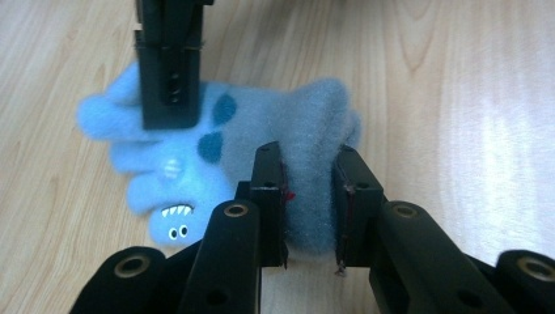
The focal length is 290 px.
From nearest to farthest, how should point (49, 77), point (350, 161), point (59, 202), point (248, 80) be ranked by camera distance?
point (350, 161) < point (248, 80) < point (59, 202) < point (49, 77)

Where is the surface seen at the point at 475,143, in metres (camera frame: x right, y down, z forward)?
(0.081, -0.006, 0.116)

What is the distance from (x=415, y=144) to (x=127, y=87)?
0.119 metres

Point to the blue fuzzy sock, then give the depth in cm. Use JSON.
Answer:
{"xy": [262, 140], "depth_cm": 9.8}

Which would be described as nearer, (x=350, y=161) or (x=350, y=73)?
(x=350, y=161)

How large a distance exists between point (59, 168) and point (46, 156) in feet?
0.072

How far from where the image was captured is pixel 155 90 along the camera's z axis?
99 millimetres

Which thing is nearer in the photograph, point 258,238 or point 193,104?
point 258,238

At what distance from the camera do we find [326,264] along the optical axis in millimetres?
119

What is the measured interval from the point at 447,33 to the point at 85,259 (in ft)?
0.749

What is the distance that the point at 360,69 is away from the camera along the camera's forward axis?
0.474 feet

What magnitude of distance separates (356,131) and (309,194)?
0.196 ft

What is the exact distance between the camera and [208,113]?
110mm

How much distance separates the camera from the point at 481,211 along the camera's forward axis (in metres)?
0.107

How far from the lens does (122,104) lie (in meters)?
0.106

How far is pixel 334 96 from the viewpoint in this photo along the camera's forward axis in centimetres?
9.5

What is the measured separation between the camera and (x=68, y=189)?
18.9 cm

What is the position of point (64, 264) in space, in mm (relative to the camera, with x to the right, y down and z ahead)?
(-126, 64, 167)
